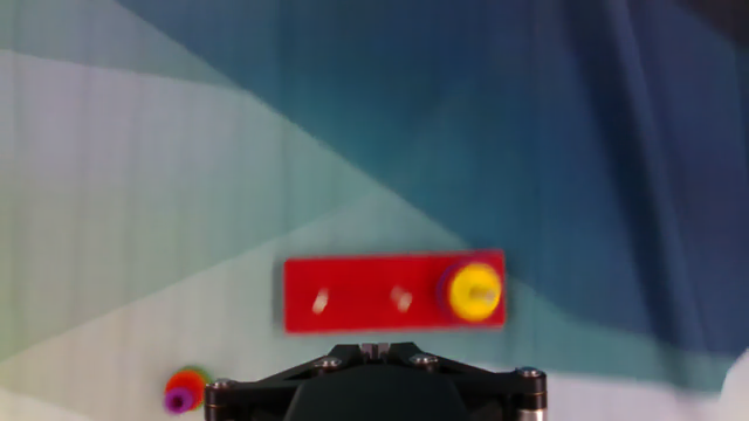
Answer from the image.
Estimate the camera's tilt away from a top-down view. 5°
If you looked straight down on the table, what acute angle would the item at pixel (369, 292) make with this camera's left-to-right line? 1°
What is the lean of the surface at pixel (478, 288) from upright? 84°
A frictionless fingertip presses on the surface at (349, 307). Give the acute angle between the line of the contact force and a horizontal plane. 90°
